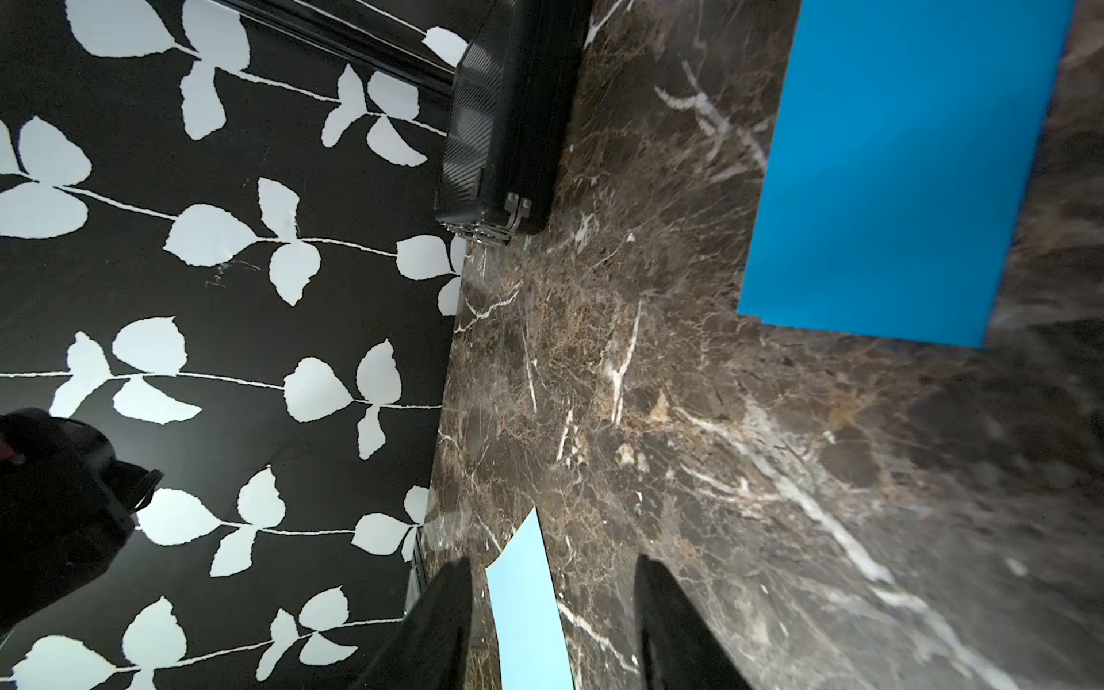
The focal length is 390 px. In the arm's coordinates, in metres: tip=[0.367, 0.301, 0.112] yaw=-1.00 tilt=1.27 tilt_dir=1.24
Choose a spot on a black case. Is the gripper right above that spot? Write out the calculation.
Black case: pixel (519, 65)
Spot straight below the gripper: (795, 562)
Gap right in the image ≈ -0.101 m
Gap up in the image ≈ 0.328 m
Image right, in the arm's axes = (cos(yaw), sin(yaw)) = (cos(-1.00), sin(-1.00)) = (0.540, -0.841)
Image up, in the arm's axes = (-sin(yaw), cos(yaw)) = (0.841, 0.540)
Move = gap right × image right + gap up × image up = -0.101 × (0.540, -0.841) + 0.328 × (0.841, 0.540) = (0.221, 0.262) m
New position = tip + move = (0.367, 0.301) + (0.221, 0.262) = (0.588, 0.563) m
Distance to move = √(0.221² + 0.262²) = 0.343 m
Lined up (within 0.02 m)? 0.343 ≥ 0.02, so no
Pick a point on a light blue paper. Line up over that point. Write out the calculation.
Light blue paper: pixel (535, 662)
Spot straight below the gripper: (795, 562)
Gap right in the image ≈ -0.214 m
Gap up in the image ≈ -0.078 m
Image right, in the arm's axes = (cos(yaw), sin(yaw)) = (cos(-1.00), sin(-1.00)) = (0.540, -0.841)
Image up, in the arm's axes = (-sin(yaw), cos(yaw)) = (0.841, 0.540)
Move = gap right × image right + gap up × image up = -0.214 × (0.540, -0.841) + (-0.078) × (0.841, 0.540) = (-0.181, 0.138) m
New position = tip + move = (0.367, 0.301) + (-0.181, 0.138) = (0.186, 0.439) m
Distance to move = √((-0.181)² + 0.138²) = 0.228 m
Lined up before the move (within 0.02 m)? 0.228 ≥ 0.02, so no
